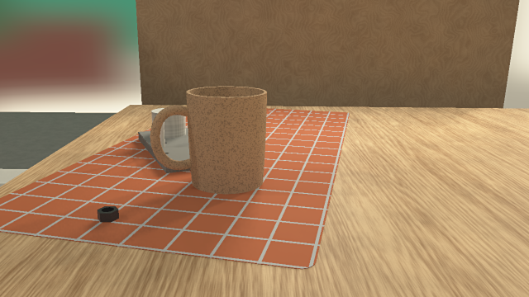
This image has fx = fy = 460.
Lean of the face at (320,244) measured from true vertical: 85 degrees
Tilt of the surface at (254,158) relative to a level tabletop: 88 degrees
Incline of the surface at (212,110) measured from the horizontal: 90 degrees
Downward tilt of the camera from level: 15 degrees
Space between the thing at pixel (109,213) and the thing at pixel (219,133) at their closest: 7.5 centimetres
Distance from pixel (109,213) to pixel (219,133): 12.5 centimetres
